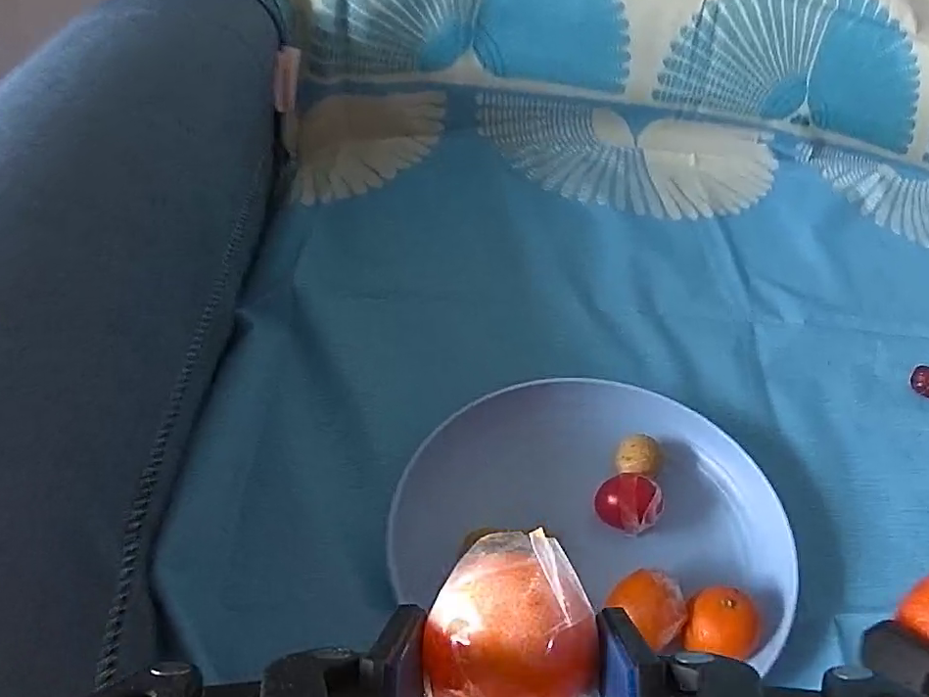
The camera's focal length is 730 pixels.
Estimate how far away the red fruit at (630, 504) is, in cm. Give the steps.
Actual span ≈ 3.3 cm
Endpoints: (594, 504), (662, 504)
Apparent span = 662 − 594 = 68 px
Distance = focal length × actual span / apparent span = 730 × 3.3 / 68 = 35.4 cm
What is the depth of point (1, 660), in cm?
19.2
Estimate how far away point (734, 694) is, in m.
0.09
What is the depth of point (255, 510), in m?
0.35
